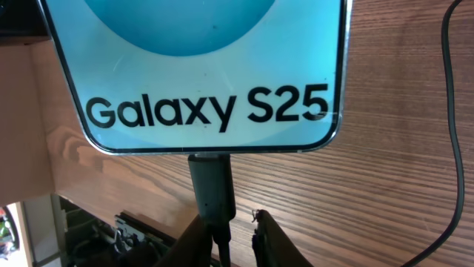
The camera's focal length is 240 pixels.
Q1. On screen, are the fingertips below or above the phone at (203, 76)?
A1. below

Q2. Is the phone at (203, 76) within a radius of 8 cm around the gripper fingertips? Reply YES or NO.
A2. YES

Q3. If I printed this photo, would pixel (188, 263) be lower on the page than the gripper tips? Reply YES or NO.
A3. YES

